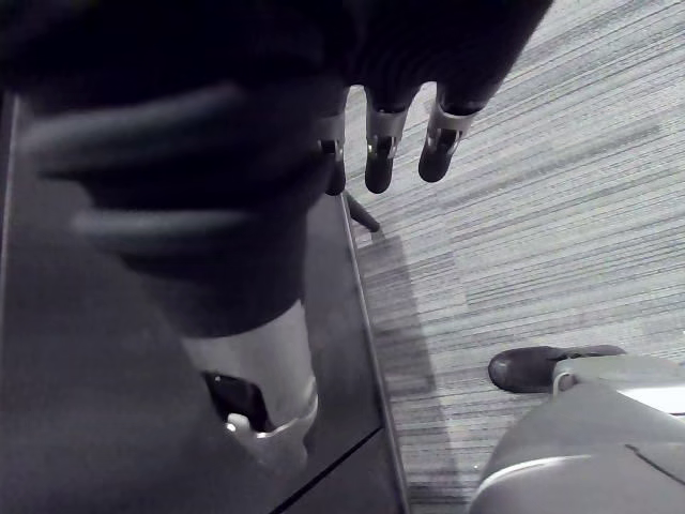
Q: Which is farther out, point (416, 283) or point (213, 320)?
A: The farther one is point (416, 283).
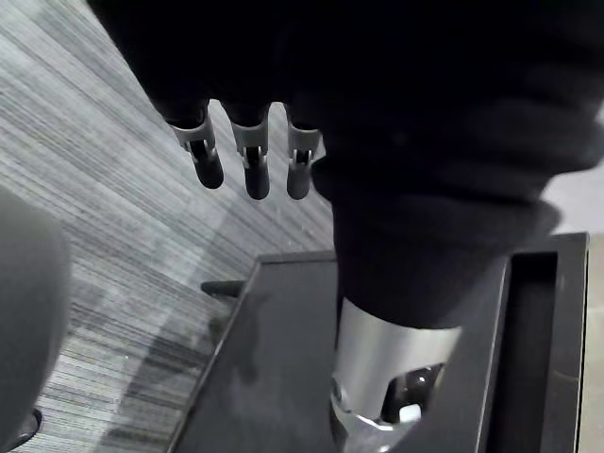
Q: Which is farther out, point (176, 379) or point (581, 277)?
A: The farther one is point (176, 379).
